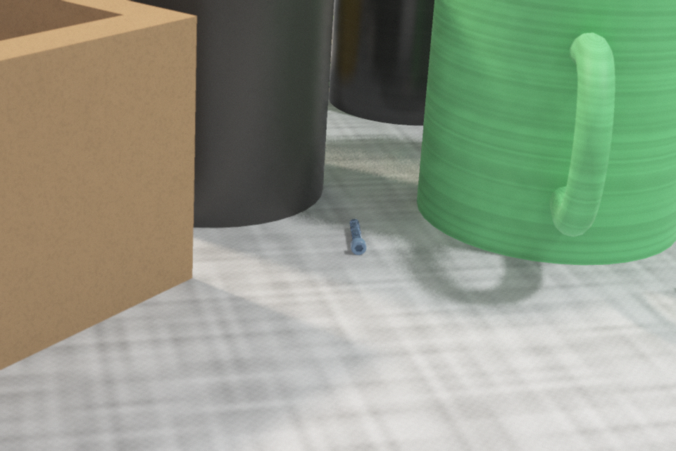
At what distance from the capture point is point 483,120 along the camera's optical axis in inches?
14.36

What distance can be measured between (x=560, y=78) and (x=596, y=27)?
0.018 meters

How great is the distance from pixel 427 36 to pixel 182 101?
0.179 metres

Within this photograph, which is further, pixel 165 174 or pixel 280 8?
pixel 280 8

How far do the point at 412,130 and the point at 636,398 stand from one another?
210 millimetres

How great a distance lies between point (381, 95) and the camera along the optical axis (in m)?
0.489

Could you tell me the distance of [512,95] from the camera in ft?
1.170

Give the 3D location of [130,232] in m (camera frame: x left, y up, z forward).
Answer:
(0.054, -0.002, 0.318)

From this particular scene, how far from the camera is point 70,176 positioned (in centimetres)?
29.4

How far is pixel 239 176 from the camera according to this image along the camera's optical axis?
37.6cm

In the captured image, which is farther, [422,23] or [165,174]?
[422,23]

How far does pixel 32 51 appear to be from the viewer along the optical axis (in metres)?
0.275

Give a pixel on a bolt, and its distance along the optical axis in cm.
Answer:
[357,238], 36.8 cm

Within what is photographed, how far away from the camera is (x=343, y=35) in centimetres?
49.5

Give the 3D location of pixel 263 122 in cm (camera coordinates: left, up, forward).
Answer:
(2.3, 3.1, 37.3)

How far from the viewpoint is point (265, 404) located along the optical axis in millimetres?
284

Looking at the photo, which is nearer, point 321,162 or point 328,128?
point 321,162

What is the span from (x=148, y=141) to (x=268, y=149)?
6.9 cm
